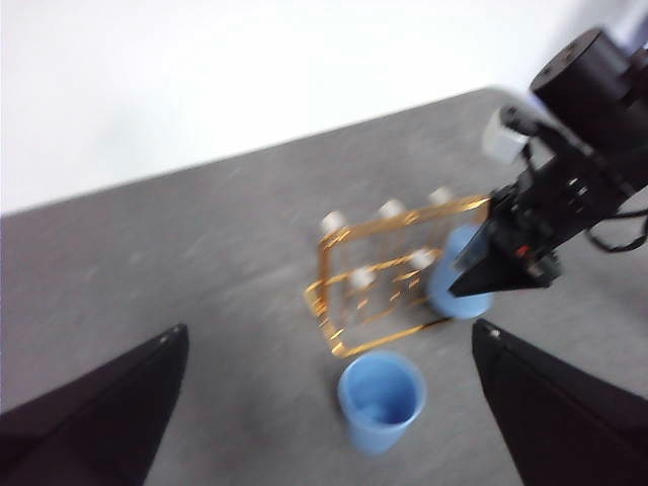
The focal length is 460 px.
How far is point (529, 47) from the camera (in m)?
1.11
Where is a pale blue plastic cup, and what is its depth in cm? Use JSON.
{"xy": [381, 387], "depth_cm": 53.1}
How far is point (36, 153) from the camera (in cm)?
72.4
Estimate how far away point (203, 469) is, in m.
0.51
